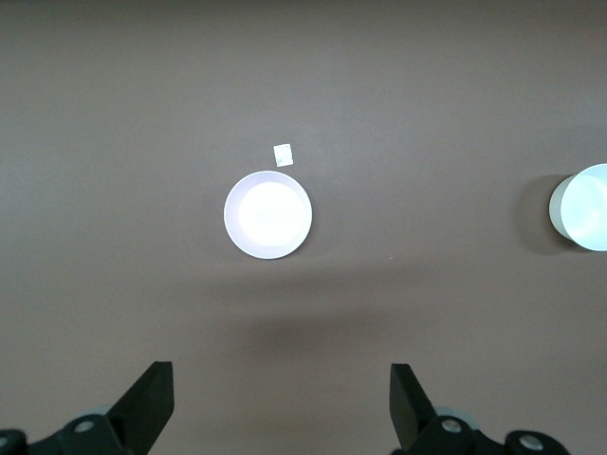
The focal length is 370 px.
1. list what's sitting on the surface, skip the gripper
White round dish, small white tag, pale cup-like container
2. how far to the small white tag at [282, 154] from the fingertips
approximately 16.2in
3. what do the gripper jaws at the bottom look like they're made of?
They look like black plastic or dark-coated metal, with metal screws.
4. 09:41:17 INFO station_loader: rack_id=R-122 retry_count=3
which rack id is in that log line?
R-122
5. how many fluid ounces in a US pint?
16 fl oz
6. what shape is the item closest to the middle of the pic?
It's round.
